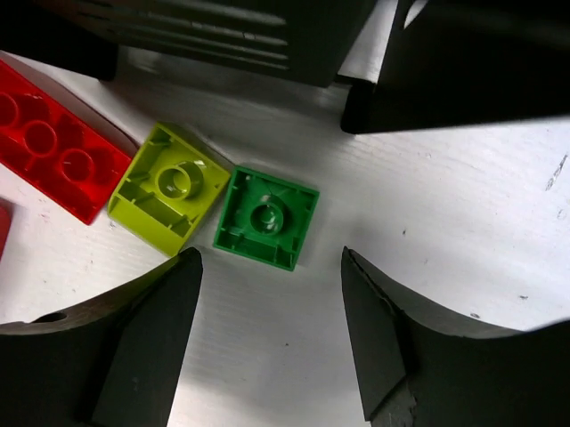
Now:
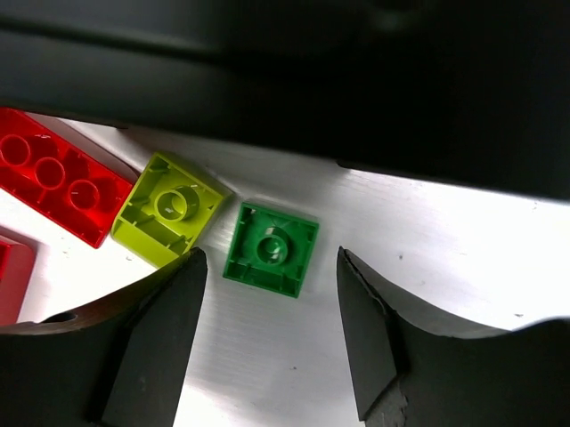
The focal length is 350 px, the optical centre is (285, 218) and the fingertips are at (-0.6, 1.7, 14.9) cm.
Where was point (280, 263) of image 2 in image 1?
[275, 233]
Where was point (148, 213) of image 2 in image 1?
[147, 190]
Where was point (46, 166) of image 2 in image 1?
[36, 131]
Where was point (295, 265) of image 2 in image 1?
[291, 236]
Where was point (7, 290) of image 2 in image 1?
out of view
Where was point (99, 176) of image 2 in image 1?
[94, 146]
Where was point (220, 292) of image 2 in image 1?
[209, 263]
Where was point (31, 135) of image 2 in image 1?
[20, 94]
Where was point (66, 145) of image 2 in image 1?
[59, 109]
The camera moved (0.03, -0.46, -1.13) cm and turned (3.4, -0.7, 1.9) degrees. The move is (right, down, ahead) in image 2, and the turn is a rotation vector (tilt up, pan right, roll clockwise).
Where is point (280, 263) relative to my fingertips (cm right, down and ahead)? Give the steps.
Match in image 1: (275, 233)
Lens distortion: small
Without the rotation = (275, 233) rotated by (-3.4, 0.7, -1.9) degrees = (280, 254)
Parallax in y = 254 - 263 = -9 px, too small to triangulate
Depth ~ 14.1 cm
Right of the camera = (x - centre x) * depth / focal length = (280 - 285) * 14.1 / 350 = -0.2 cm
Down from the camera = (y - centre y) * depth / focal length = (263 - 218) * 14.1 / 350 = 1.8 cm
Offset = (right, down, depth) - fingertips = (-0.2, 1.8, 14.1) - (-0.6, 1.7, 14.9) = (0.4, 0.1, -0.8) cm
Between the fingers? yes
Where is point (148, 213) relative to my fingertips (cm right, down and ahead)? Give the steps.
Match in image 1: (147, 190)
Lens distortion: small
Without the rotation = (147, 190) rotated by (-3.4, 0.7, -1.9) degrees = (152, 215)
Parallax in x = 152 - 148 = 4 px, too small to triangulate
Depth ~ 14.4 cm
Right of the camera = (x - centre x) * depth / focal length = (148 - 285) * 14.4 / 350 = -5.6 cm
Down from the camera = (y - centre y) * depth / focal length = (213 - 218) * 14.4 / 350 = -0.2 cm
Offset = (right, down, depth) - fingertips = (-5.6, -0.2, 14.4) - (-0.6, 1.7, 14.9) = (-5.0, -1.9, -0.5) cm
Between the fingers? no
